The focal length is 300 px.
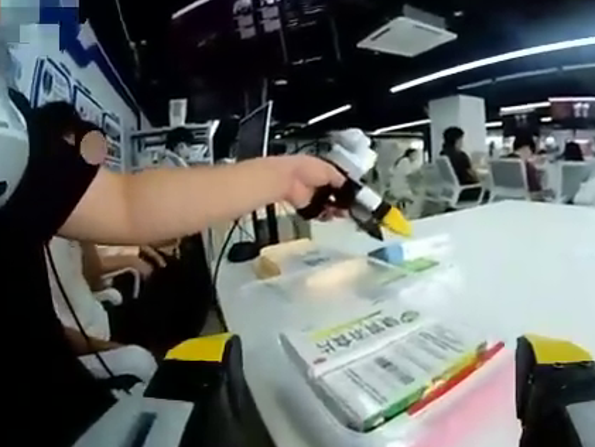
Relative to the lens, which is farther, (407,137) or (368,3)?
(407,137)

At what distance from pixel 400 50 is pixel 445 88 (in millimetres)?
1438

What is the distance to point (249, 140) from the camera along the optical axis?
96.8cm

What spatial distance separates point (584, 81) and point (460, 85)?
7.075 ft

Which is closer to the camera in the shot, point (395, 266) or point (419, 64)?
point (395, 266)

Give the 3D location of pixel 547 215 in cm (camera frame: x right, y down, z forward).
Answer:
(77.1, -1.5, 69.8)

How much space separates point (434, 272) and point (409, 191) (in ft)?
12.273

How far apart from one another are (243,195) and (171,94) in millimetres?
4772

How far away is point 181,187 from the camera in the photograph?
0.384 m

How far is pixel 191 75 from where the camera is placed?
3.227ft

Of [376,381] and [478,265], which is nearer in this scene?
[376,381]

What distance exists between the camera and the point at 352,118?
4842 mm

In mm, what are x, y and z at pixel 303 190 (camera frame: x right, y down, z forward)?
(8, -50, 454)

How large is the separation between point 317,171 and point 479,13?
348.4 centimetres

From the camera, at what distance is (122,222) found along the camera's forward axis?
0.366 metres

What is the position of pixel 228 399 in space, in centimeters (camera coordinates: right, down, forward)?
(-2.6, 5.5, 8.3)

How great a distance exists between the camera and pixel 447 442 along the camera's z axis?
14.3cm

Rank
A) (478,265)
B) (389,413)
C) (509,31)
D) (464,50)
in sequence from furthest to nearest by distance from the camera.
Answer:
(464,50)
(509,31)
(478,265)
(389,413)

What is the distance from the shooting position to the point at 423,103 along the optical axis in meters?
4.426

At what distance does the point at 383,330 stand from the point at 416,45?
3.874 meters

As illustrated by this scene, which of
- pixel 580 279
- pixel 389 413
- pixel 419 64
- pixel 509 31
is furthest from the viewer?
pixel 419 64

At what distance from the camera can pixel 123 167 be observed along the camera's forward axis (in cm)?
355.7

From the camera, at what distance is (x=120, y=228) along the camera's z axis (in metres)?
0.368
